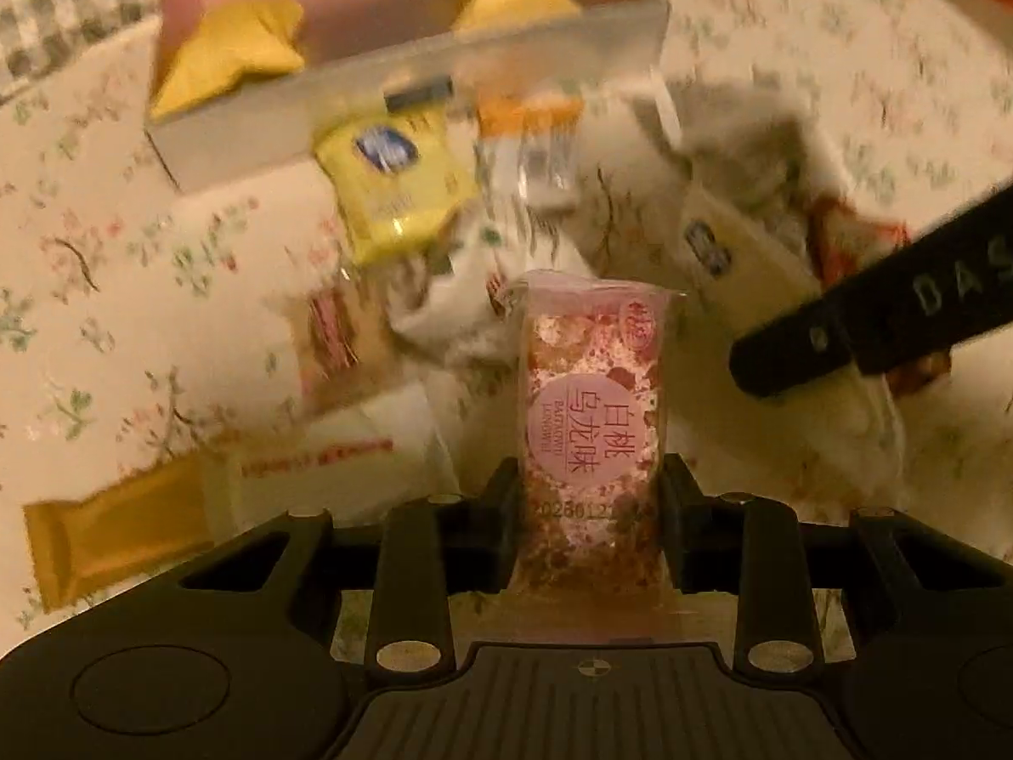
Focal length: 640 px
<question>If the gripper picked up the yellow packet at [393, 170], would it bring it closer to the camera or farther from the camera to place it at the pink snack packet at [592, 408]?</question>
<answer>closer</answer>
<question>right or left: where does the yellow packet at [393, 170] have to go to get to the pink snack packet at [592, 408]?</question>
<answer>right</answer>
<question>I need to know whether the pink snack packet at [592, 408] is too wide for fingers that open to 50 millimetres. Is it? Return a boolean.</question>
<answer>false</answer>
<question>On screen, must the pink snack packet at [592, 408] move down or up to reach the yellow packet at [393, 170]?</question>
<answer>up</answer>
